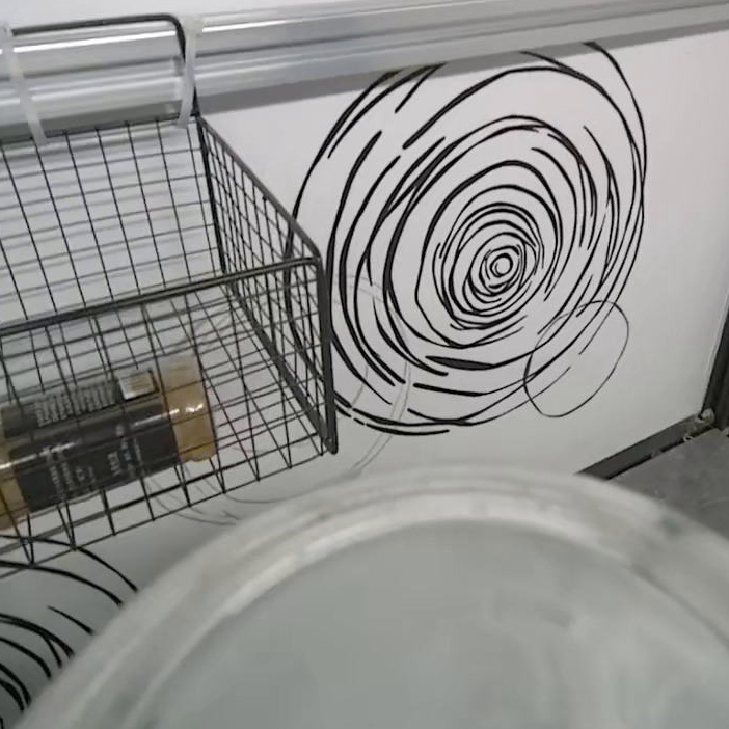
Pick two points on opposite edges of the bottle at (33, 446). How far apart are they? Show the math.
True size: about 3.7 cm
Edges: (18, 397), (52, 506)
Size in pixels = sqrt((52 - 18)^2 + (506 - 397)^2) = 114 px
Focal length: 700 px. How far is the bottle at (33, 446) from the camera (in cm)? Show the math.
Distance = focal length * true size / size in pixels = 700 * 3.7 / 114 = 22.7 cm
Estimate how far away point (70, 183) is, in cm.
32.9
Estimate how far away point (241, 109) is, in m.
0.381
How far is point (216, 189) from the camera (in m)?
0.367
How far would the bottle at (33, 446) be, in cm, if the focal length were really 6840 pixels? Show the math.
Distance = focal length * true size / size in pixels = 6840 * 3.7 / 114 = 222.0 cm
